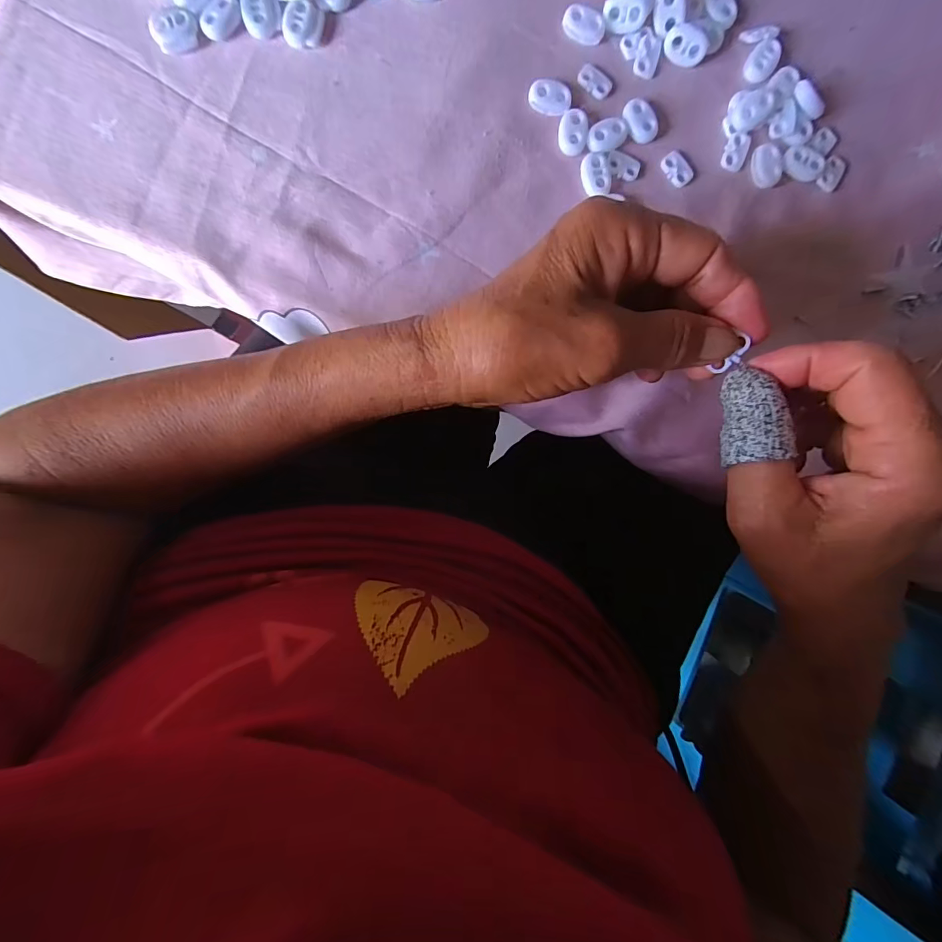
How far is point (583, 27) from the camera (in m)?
0.231
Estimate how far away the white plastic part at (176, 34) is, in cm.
22.2
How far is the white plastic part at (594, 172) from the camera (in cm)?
23.8
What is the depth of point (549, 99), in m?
0.231
